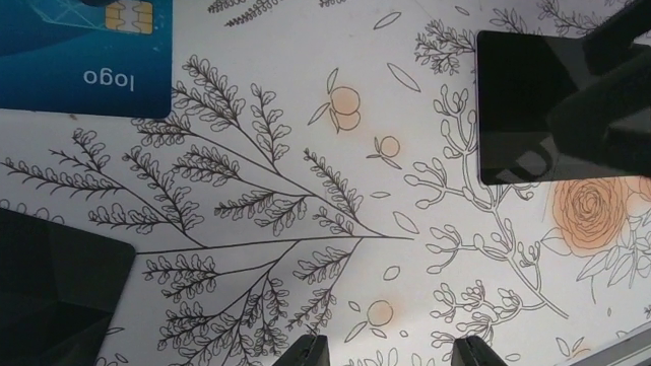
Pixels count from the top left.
- With respect to the gripper, is the black VIP card at (40, 273) located on the left or on the right?
- left
- distance camera the black VIP card at (40, 273)
Measure in inches.
- 4in
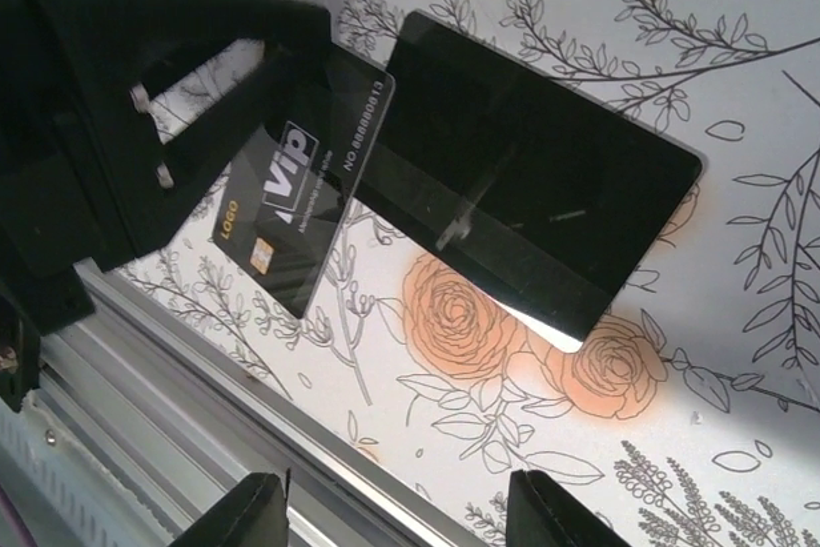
- With respect to the gripper, is the black VIP card at (297, 164) located on the left or on the right?
- left
- distance camera the black VIP card at (297, 164)
Measure in inches.
- 7in
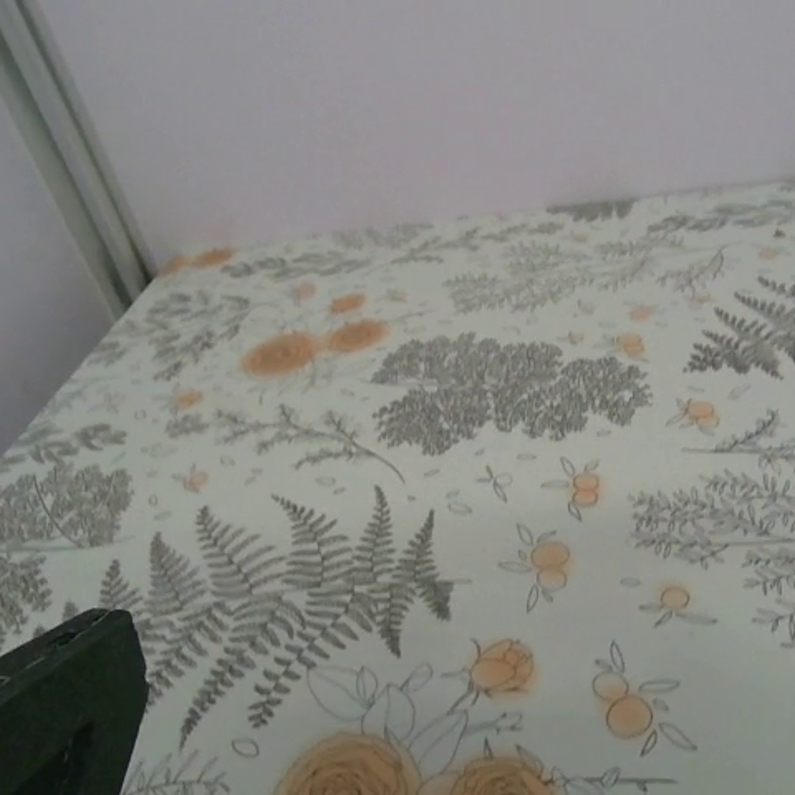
- With respect to the gripper, is the orange rose at (350, 766) located on the left or on the right?
- left
- distance camera the orange rose at (350, 766)
Measure in inches.
- 8in
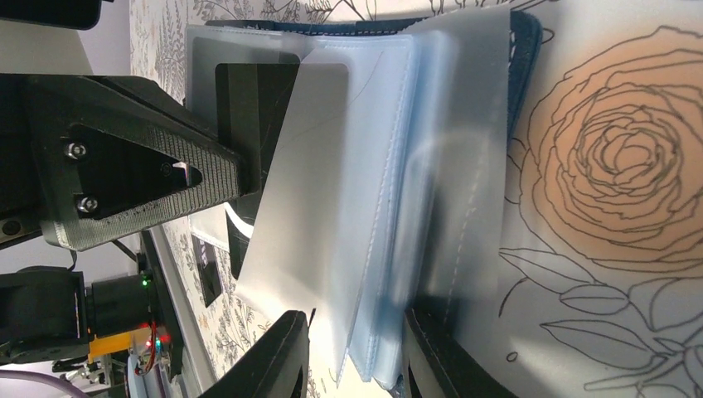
- With respect to the gripper, is the black card at (206, 260) located on the left or on the right?
- left
- distance camera the black card at (206, 260)
Measure in inches.
- 11in
